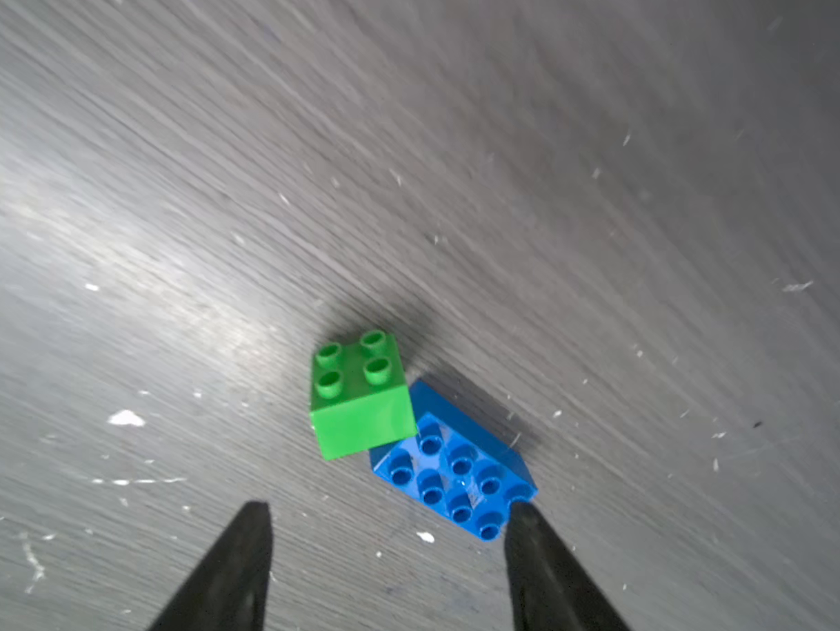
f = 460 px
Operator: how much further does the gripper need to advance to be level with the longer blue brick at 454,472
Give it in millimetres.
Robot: About 58 millimetres
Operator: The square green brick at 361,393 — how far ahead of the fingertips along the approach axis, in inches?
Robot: About 1.9 inches
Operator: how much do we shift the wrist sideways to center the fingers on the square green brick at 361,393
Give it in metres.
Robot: Left by 0.014 metres
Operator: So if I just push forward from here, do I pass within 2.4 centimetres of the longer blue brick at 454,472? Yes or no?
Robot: No
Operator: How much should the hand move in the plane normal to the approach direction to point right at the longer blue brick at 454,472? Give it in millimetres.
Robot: Right by 17 millimetres, then down by 54 millimetres
